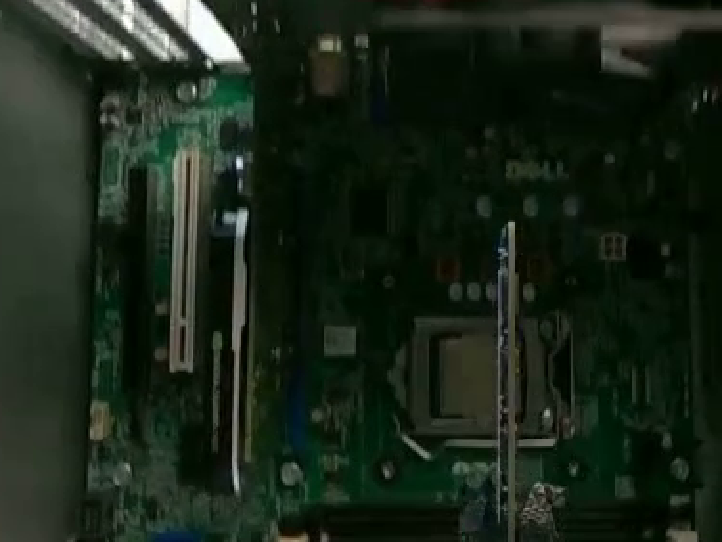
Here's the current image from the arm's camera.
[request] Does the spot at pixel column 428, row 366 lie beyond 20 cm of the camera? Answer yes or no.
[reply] yes
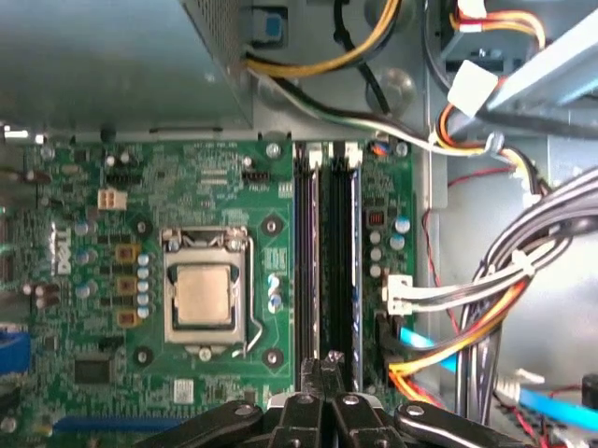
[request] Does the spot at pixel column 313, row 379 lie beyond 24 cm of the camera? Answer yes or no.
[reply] no
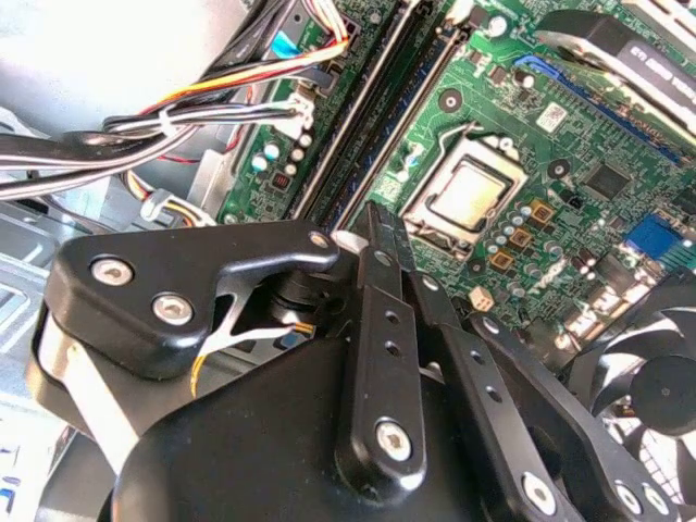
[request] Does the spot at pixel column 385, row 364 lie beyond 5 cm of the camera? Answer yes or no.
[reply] yes
